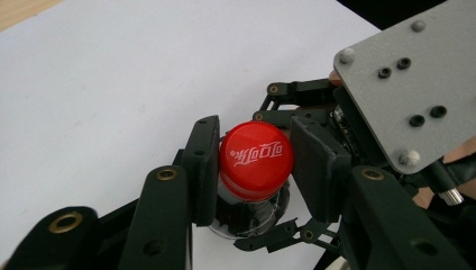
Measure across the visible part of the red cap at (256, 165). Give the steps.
Actual span ≈ 3.4 cm
Endpoints: (256, 122), (256, 201)
Span in pixels = 201 - 122 = 79 px
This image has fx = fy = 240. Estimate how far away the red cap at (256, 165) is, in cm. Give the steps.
Depth = focal length · actual span / span in pixels = 240 · 3.4 / 79 = 10.3 cm
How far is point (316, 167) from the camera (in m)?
0.09
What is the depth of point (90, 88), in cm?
31.2
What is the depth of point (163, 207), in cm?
6.2
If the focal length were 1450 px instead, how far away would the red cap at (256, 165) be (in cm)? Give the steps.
Depth = focal length · actual span / span in pixels = 1450 · 3.4 / 79 = 62.4 cm
